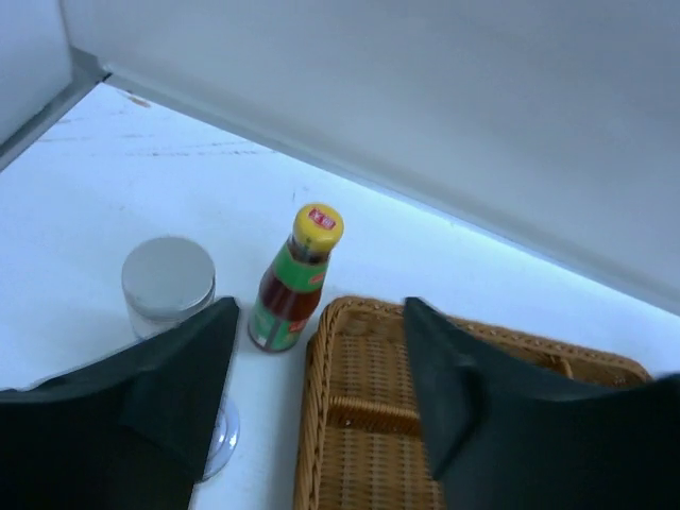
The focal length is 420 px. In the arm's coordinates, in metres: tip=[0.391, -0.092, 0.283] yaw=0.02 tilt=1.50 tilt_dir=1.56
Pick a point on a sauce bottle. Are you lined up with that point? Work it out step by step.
Sauce bottle: pixel (291, 284)
Spot straight below the gripper: (231, 448)
Gap right in the picture ~ 0.017 m
Gap up in the picture ~ 0.093 m
Picture right, in the arm's axes = (cos(yaw), sin(yaw)) = (cos(0.02), sin(0.02)) = (1.000, 0.020)
Picture up, in the arm's axes = (-sin(yaw), cos(yaw)) = (-0.020, 1.000)
Move = gap right * picture right + gap up * picture up = 0.017 * (1.000, 0.020) + 0.093 * (-0.020, 1.000) = (0.015, 0.093) m
Target = tip + move = (0.391, -0.092) + (0.015, 0.093) = (0.406, 0.001) m
Distance to move = sqrt(0.015**2 + 0.093**2) = 0.094 m
Lined up (within 0.02 m)? 0.094 >= 0.02, so no
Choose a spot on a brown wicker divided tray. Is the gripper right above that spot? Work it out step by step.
Brown wicker divided tray: pixel (362, 459)
Spot straight below the gripper: (231, 448)
Gap right in the picture ~ 0.118 m
Gap up in the picture ~ -0.002 m
Picture right, in the arm's axes = (cos(yaw), sin(yaw)) = (cos(0.02), sin(0.02)) = (1.000, 0.020)
Picture up, in the arm's axes = (-sin(yaw), cos(yaw)) = (-0.020, 1.000)
Move = gap right * picture right + gap up * picture up = 0.118 * (1.000, 0.020) + (-0.002) * (-0.020, 1.000) = (0.118, 0.000) m
Target = tip + move = (0.391, -0.092) + (0.118, 0.000) = (0.509, -0.092) m
Distance to move = sqrt(0.118**2 + 0.000**2) = 0.118 m
Lined up (within 0.02 m)? 0.118 >= 0.02, so no
